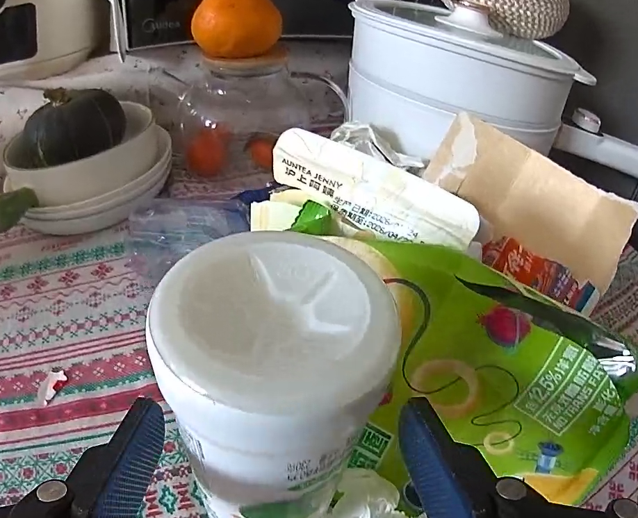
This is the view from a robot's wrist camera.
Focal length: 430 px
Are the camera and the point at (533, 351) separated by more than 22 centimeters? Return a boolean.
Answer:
False
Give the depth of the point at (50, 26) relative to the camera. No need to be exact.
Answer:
38 centimeters
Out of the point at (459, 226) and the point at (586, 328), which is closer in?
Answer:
The point at (586, 328)
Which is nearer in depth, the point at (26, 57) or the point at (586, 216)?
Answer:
The point at (586, 216)
